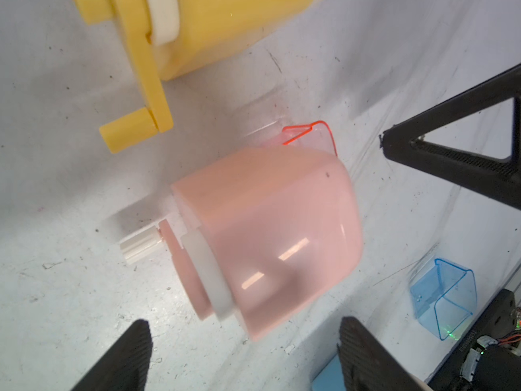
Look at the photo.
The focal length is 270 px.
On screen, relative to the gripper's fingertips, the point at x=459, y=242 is higher.
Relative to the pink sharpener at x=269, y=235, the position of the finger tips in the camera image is lower.
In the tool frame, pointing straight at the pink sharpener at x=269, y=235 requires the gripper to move up.
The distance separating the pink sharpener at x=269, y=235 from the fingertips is 3.5 cm.
